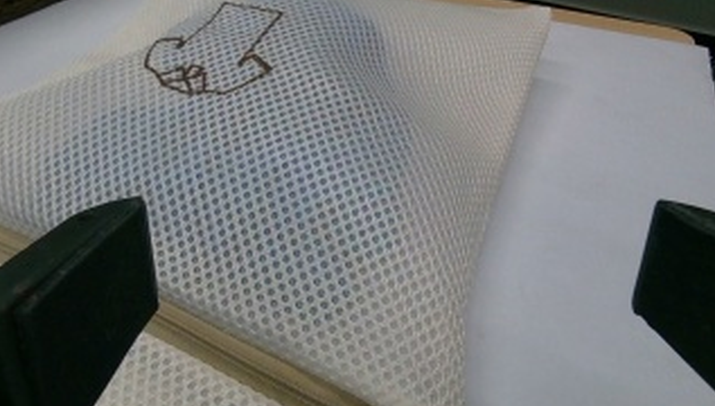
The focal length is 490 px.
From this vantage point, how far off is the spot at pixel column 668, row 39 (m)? About 0.407 meters.
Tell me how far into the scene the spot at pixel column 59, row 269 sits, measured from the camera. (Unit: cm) About 6.7 centimeters.
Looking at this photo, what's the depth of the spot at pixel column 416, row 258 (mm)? About 181 millimeters.
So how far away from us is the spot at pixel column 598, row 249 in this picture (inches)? About 9.1 inches.
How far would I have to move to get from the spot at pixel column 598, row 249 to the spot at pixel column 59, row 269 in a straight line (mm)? About 225 millimeters.
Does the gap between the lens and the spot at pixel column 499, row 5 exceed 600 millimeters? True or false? False.
